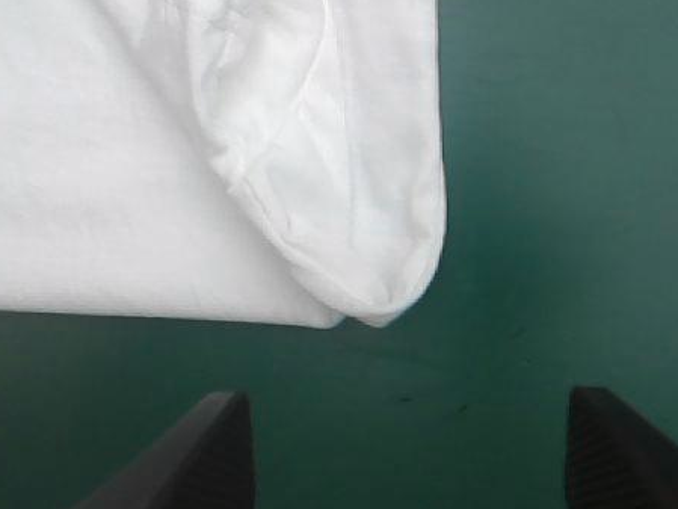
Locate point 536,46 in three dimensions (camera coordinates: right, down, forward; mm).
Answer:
(63, -66, 232)

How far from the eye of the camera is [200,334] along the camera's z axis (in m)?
0.260

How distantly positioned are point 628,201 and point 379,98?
0.283ft

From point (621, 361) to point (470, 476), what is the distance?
64 mm

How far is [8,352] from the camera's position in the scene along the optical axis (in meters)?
0.272

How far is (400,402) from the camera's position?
25.3cm

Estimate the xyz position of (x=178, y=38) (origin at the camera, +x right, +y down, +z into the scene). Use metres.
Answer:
(-0.051, -0.069, 0.242)

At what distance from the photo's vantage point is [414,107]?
23.7 centimetres

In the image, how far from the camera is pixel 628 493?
9.1cm

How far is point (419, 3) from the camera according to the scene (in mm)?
234

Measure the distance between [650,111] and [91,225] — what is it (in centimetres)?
18.4

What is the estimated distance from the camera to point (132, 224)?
0.821ft

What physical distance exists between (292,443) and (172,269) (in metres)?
0.073

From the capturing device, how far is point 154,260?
0.247 meters

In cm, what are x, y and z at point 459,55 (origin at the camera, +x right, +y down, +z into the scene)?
(3.9, -6.4, 23.6)

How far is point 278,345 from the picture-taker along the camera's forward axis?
0.257 metres

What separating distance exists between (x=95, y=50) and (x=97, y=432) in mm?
130

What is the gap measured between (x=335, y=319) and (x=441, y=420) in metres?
0.050
